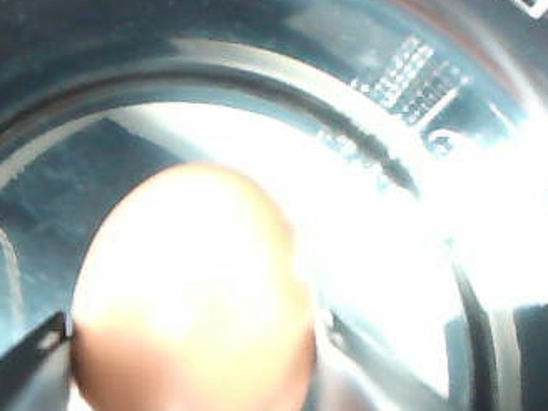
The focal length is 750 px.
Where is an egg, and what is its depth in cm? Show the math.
Position in the image: (194, 298)
Edges: (76, 334), (313, 334)
Size in the image = 313 − 76 = 237 px
Real size ≈ 4.0 cm
Depth = focal length × real size ÷ size in the image = 750 × 4.0 ÷ 237 = 12.7 cm
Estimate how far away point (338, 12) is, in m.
0.167
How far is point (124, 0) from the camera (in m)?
0.176
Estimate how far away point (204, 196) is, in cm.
12.8
